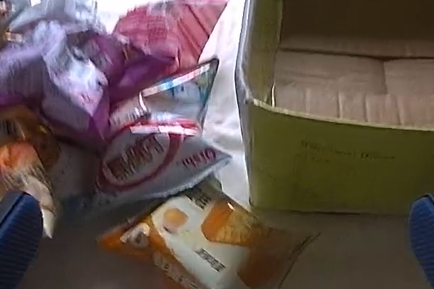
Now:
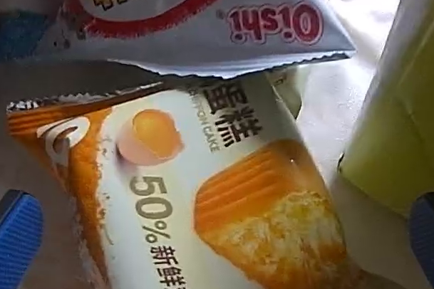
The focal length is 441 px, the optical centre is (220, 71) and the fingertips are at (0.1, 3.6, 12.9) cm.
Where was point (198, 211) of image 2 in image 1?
[205, 233]
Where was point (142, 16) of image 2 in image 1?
[143, 175]
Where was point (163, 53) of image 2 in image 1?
[159, 187]
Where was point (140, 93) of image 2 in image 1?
[156, 206]
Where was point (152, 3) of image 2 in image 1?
[145, 170]
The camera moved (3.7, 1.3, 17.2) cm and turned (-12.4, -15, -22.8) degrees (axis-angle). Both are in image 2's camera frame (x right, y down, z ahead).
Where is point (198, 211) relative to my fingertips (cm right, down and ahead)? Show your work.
Same point in image 1: (205, 233)
Lens distortion: too large to triangulate
Depth by eye ≈ 10.0 cm
Right of the camera = (x - centre x) · depth / focal length = (198 - 220) · 10.0 / 441 = -0.5 cm
Down from the camera = (y - centre y) · depth / focal length = (211 - 71) · 10.0 / 441 = 3.2 cm
Offset = (right, down, depth) - fingertips = (-0.5, 3.2, 10.0) - (0.1, 3.6, 12.9) = (-0.6, -0.4, -2.9) cm
Is that point where the fingertips would close? maybe
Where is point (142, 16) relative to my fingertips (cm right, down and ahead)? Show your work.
Same point in image 1: (143, 175)
Lens distortion: small
Corrected for the turn = (143, 175) rotated by (12.4, 15, 22.8) degrees = (243, 65)
Shift in x = 243 - 142 = 101 px
Pixels from centre = 243 - 220 = 23 px
Depth = (focal length · move right - pixels from centre · move ahead) / shift = (441 · 3.7 - 23 · 17.2) / 101 = (1631.7 - 395.6) / 101 = 1236.1 / 101 = 12.2 cm
Right of the camera = (x - centre x) · depth / focal length = (142 - 220) · 12.2 / 441 = -2.2 cm
Down from the camera = (y - centre y) · depth / focal length = (16 - 71) · 12.2 / 441 = -1.5 cm
Offset = (right, down, depth) - fingertips = (-2.2, -1.5, 12.2) - (0.1, 3.6, 12.9) = (-2.3, -5.1, -0.7) cm
Is that point where the fingertips would close? no
